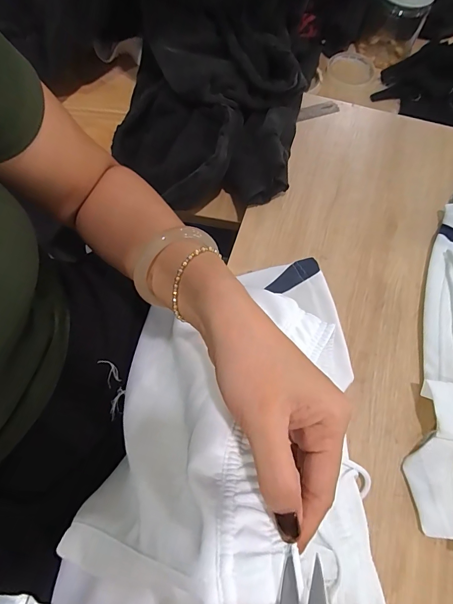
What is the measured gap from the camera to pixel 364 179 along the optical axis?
486 mm

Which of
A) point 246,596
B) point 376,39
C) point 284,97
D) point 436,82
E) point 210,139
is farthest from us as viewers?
point 376,39

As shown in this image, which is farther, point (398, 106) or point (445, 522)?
point (398, 106)

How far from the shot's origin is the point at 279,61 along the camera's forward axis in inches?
19.46

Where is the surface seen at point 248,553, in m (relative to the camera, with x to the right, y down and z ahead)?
(0.012, 0.121, 0.183)

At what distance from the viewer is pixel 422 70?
0.566 metres

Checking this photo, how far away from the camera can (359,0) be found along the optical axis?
22.49 inches

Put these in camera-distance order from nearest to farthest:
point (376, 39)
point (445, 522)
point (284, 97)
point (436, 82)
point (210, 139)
point (445, 522)
point (210, 139)
point (284, 97)
point (436, 82)
point (376, 39)

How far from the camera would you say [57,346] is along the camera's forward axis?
34.1 centimetres

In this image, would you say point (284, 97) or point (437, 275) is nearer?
point (437, 275)

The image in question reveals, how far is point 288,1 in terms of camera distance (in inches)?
19.15

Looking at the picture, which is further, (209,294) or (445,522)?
(445,522)

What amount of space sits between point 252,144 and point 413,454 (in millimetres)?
419

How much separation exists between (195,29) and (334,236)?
0.349 metres

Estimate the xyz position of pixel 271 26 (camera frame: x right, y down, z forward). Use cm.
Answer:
(7.0, -43.1, 52.0)

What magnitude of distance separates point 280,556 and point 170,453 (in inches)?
4.20

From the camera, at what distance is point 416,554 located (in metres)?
0.343

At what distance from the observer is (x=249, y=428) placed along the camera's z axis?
7.12 inches

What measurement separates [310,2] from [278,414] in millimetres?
682

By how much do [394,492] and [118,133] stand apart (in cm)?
54.0

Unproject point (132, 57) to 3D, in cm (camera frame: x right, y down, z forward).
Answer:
(-16.1, -42.5, 59.4)

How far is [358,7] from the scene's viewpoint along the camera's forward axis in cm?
58.0

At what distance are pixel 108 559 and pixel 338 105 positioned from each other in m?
0.610
